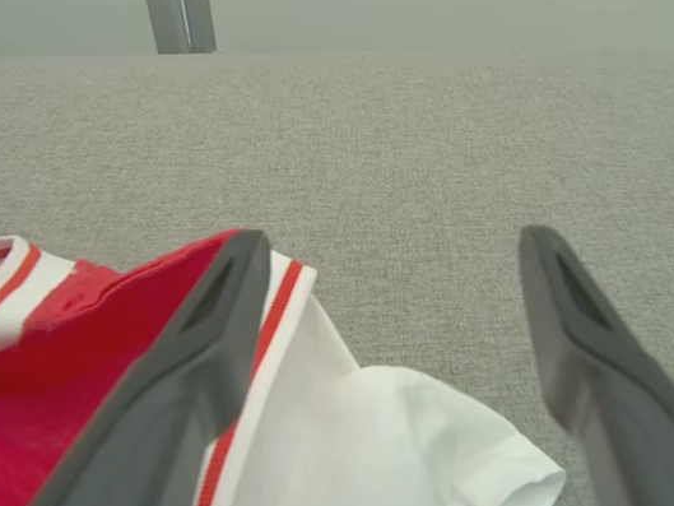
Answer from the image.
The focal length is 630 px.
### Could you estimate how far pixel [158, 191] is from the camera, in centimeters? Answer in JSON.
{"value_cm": 28.9}

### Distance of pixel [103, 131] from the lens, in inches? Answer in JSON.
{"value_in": 13.0}

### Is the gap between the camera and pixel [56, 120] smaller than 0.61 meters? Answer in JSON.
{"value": true}

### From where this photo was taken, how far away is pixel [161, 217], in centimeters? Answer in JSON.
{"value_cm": 27.4}

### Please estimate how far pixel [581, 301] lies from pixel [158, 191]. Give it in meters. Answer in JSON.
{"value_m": 0.234}

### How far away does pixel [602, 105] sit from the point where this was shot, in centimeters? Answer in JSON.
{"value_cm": 36.4}

